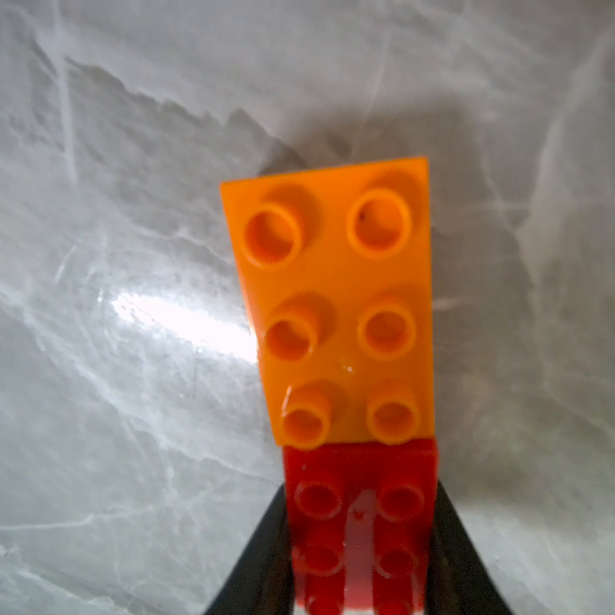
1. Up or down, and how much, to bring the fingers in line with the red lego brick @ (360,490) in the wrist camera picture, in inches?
The red lego brick @ (360,490) is 1.0 inches up.
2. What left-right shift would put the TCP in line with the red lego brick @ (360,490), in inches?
Should be 0.1 inches to the right.
